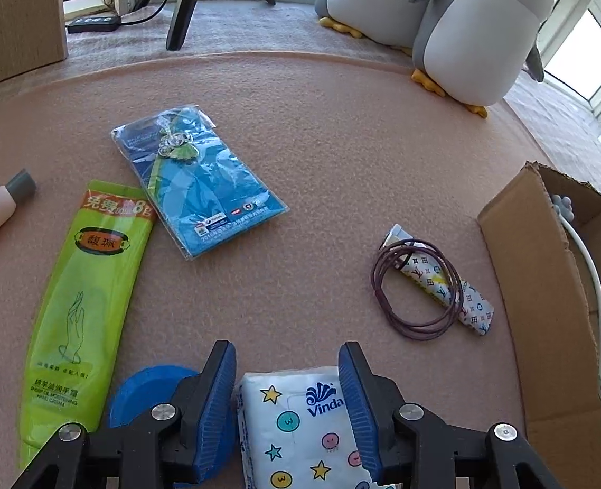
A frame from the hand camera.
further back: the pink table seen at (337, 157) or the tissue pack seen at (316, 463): the pink table
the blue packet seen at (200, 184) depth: 0.163 m
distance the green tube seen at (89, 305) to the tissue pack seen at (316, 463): 0.109 m
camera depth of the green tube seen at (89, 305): 0.114 m
